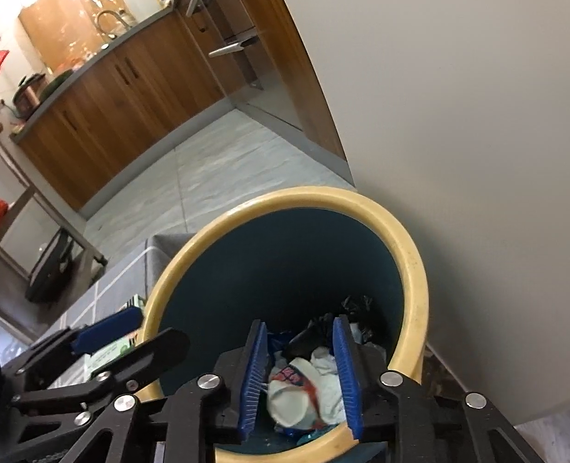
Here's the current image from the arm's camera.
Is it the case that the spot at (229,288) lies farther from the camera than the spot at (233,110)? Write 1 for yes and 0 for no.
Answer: 0
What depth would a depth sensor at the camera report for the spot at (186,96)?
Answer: 144.9 cm
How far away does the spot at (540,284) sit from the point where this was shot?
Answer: 10.0 cm
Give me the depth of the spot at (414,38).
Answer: 9.9 cm
